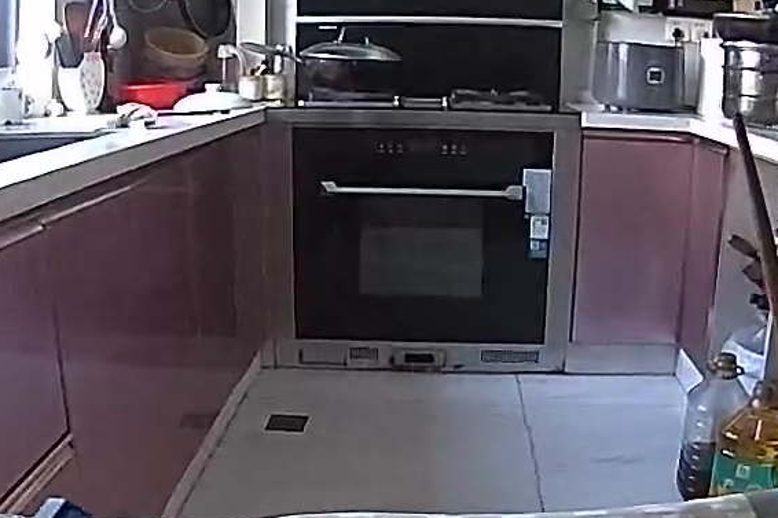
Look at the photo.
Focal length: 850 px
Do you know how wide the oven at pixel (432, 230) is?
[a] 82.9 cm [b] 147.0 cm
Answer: a
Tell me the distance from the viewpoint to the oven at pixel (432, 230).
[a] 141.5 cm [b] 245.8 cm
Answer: b
